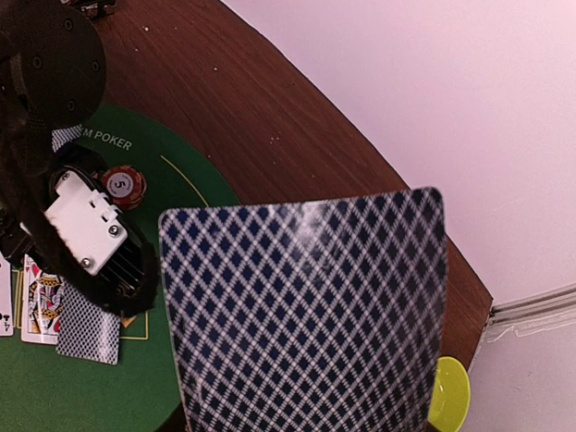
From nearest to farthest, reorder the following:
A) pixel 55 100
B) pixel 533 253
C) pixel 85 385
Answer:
pixel 55 100
pixel 85 385
pixel 533 253

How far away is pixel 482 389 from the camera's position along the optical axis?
15.97 inches

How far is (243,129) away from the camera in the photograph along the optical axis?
0.395 meters

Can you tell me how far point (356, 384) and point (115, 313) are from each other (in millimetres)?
143

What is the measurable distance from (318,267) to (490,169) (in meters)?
0.443

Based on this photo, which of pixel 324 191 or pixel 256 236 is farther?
pixel 324 191

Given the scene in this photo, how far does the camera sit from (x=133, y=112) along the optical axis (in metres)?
0.336

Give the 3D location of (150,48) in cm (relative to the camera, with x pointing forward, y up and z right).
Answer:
(38.3, 24.4, -20.2)

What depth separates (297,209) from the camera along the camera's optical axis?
6.3 cm

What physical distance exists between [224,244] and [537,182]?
46.7cm

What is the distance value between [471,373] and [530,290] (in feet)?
0.601

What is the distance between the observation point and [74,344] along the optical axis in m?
0.223

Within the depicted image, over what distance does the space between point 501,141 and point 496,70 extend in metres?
0.098

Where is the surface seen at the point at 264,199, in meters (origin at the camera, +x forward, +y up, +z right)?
(0.369, 0.020, -0.027)

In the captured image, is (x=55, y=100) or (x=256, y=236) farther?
(x=55, y=100)

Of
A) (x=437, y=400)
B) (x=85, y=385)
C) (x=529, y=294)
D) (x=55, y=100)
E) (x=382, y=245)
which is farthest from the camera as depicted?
(x=529, y=294)

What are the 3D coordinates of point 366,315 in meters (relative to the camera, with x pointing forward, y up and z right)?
(0.061, -0.021, 0.016)

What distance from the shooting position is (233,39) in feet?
1.504

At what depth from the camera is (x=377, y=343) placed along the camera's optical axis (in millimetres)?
61

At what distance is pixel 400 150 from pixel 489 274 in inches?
10.96

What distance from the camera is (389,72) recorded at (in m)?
0.407

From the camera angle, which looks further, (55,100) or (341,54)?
(341,54)

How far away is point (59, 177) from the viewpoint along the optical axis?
0.555 ft
